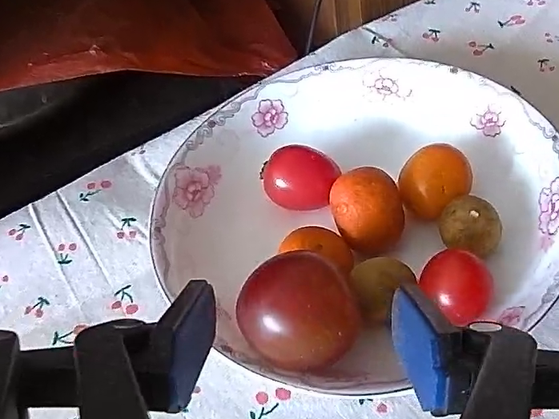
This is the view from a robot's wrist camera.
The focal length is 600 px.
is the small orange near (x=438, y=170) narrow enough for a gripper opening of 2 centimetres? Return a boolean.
false
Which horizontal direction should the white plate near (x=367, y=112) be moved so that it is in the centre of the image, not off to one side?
left
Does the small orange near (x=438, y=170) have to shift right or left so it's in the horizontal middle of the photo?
left
